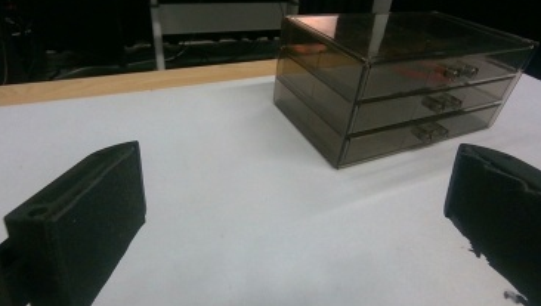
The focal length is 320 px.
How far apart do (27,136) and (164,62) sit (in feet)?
5.09

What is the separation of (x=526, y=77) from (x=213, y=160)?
55.9cm

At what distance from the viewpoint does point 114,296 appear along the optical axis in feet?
0.62

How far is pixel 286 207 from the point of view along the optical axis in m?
0.26

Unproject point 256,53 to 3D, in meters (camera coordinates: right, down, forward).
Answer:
(-0.095, -0.659, 2.115)

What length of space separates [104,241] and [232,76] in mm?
415

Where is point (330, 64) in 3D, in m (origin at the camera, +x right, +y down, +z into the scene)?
(0.052, -0.077, 0.277)

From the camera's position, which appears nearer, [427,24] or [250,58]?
[427,24]

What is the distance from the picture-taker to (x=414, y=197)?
282 mm

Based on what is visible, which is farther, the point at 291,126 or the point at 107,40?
the point at 107,40

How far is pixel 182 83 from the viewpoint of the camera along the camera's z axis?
43.0cm

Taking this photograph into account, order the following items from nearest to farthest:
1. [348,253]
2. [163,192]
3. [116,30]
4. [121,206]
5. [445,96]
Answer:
[121,206], [348,253], [163,192], [445,96], [116,30]

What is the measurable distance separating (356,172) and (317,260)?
4.26 inches

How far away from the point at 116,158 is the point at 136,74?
1.368 feet

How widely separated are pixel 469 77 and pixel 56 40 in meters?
1.87

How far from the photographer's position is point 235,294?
0.649 feet

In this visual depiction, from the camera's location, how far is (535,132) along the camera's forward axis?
1.296 feet

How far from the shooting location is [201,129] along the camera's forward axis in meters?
0.33

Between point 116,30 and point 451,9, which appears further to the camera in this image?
point 116,30

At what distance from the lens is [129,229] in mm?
80

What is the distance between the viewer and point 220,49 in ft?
6.96

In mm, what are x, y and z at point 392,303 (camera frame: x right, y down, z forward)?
(76, 94, 203)

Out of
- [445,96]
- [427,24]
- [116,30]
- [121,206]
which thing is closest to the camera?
[121,206]
